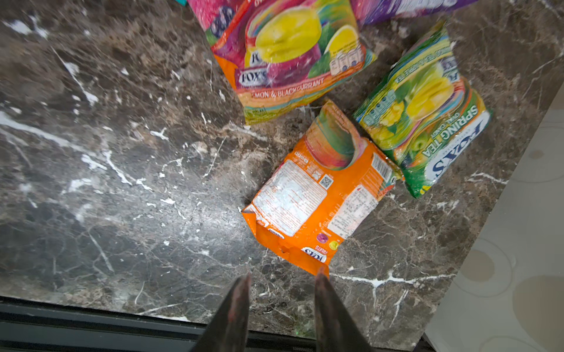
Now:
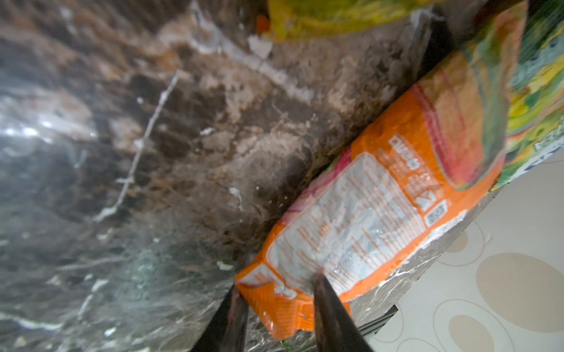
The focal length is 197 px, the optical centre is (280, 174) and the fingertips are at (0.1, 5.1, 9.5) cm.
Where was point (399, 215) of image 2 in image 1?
[307, 183]
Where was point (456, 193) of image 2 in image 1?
[332, 171]
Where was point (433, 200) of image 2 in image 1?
[319, 174]
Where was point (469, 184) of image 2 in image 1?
[340, 168]
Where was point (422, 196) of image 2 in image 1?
[314, 173]
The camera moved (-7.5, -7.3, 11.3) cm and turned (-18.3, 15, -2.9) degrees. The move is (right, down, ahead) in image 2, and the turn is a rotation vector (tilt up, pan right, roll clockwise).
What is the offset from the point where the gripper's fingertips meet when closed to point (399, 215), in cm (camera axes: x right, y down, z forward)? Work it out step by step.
Same point in image 1: (307, 183)
Lens distortion: small
With the camera's turn undone = (307, 183) rotated by (18.3, -15, 2.9) degrees = (256, 118)
Parallax in x = 256 - 399 = -143 px
Pixels from centre = 256 - 280 = -24 px
Depth = (focal length * move right - pixels from centre * move ahead) / parallax = (197 * (-7.5) - (-24) * 11.3) / (-143) = (-1477.5 - (-271.2)) / (-143) = -1206.3 / (-143) = 8.4 cm
Right of the camera: about 5.1 cm
Down from the camera: about 1.6 cm
From the fingertips = (right, down, depth) - fingertips = (5.1, 1.6, 8.4) - (0.1, 5.1, 9.5) = (5.0, -3.5, -1.1) cm
If I closed now, would that point be between the fingertips? no
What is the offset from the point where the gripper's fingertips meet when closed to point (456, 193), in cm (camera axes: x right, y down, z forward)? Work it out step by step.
Same point in image 1: (332, 171)
Lens distortion: small
With the camera's turn undone = (332, 171) rotated by (18.3, -15, 2.9) degrees = (282, 108)
Parallax in x = 282 - 456 = -174 px
Pixels from centre = 282 - 280 = 2 px
Depth = (focal length * move right - pixels from centre * move ahead) / parallax = (197 * (-7.5) - 2 * 11.3) / (-174) = (-1477.5 - 22.6) / (-174) = -1500.1 / (-174) = 8.6 cm
Right of the camera = (x - centre x) * depth / focal length = (456 - 280) * 8.6 / 197 = 7.7 cm
Down from the camera = (y - centre y) * depth / focal length = (193 - 174) * 8.6 / 197 = 0.8 cm
From the fingertips = (right, down, depth) - fingertips = (7.7, 0.8, 8.6) - (0.1, 5.1, 9.5) = (7.6, -4.3, -0.9) cm
If I closed now, would that point be between the fingertips? no
